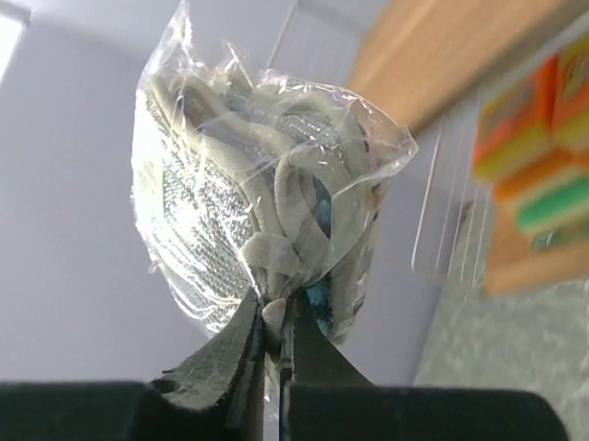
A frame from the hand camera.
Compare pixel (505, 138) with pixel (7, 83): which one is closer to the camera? Looks like pixel (505, 138).
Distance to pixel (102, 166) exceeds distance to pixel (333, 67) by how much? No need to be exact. Roughly 5 inches farther from the camera.
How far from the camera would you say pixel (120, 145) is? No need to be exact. Somewhere near 33 inches.
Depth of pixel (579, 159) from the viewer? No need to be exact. Approximately 11 inches.
